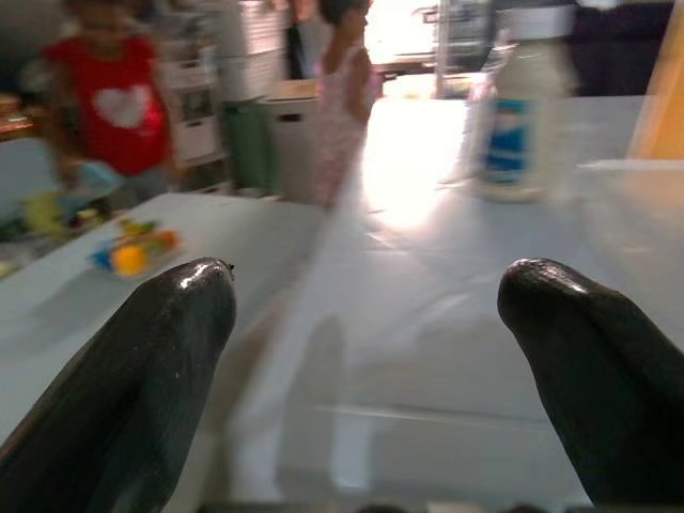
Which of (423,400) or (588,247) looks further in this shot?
(588,247)

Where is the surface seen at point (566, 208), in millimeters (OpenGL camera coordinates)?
(171, 38, -334)

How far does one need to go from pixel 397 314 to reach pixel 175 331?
17.1 cm

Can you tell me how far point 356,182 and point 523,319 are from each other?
0.34m

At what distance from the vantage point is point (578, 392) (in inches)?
2.96

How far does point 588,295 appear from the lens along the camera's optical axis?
0.08 metres

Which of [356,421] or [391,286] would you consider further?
[391,286]

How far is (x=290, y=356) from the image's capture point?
0.20m

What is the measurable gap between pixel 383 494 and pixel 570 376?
0.318 feet

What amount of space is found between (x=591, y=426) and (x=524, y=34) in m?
0.30

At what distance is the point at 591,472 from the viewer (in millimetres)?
73

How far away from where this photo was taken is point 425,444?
163 millimetres

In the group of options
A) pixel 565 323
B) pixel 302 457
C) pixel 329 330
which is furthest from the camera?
pixel 329 330

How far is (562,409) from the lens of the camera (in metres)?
0.08

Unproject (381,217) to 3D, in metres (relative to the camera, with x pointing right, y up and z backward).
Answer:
(0.028, 0.032, -0.343)

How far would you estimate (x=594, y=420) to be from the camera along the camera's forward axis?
72 mm

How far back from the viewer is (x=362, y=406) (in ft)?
0.59

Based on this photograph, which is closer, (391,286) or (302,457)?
(302,457)

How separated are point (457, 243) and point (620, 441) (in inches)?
9.34

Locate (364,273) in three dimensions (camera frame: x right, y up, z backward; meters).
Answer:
(0.012, -0.009, -0.268)

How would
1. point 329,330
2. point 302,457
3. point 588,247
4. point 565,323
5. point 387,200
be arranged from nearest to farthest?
point 565,323 → point 302,457 → point 329,330 → point 588,247 → point 387,200

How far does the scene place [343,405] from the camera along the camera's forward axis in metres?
0.18
